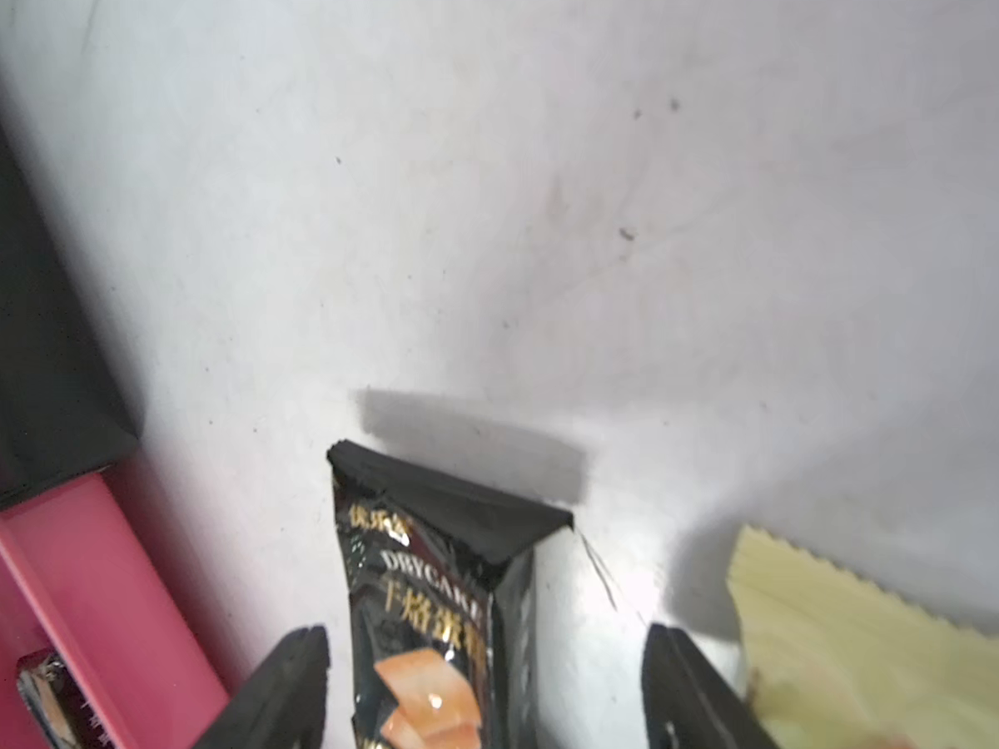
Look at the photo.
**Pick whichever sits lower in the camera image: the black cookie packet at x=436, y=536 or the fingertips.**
the fingertips

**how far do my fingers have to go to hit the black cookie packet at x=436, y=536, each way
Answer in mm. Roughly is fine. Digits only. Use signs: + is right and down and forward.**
-11, -13, 13

